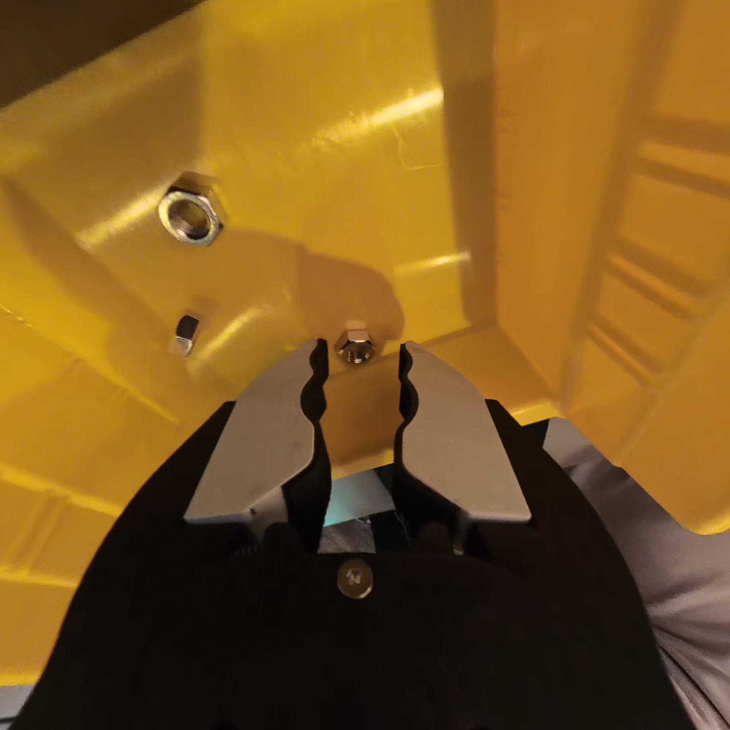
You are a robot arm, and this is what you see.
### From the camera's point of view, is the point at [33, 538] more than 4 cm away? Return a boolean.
true

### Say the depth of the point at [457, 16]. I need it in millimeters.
79

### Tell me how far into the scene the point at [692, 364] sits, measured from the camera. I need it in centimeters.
6.7

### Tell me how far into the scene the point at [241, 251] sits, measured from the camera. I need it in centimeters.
11.2

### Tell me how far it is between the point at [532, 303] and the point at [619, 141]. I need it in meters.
0.060

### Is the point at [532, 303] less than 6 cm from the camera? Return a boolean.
false

